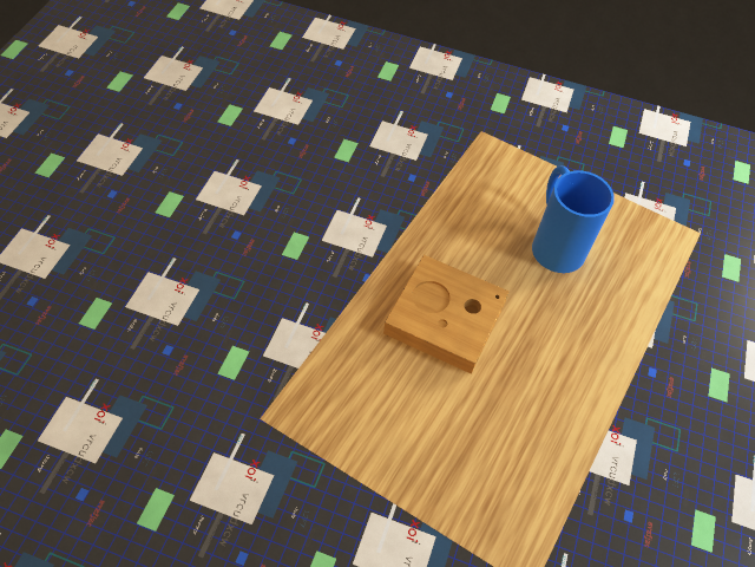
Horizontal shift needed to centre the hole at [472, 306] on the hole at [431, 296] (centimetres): 5
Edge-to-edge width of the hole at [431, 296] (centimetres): 4
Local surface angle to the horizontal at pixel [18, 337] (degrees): 0
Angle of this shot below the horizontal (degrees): 56
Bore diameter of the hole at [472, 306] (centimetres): 2
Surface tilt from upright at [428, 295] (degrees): 90
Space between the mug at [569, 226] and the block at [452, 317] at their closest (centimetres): 7
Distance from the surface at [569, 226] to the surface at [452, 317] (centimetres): 16
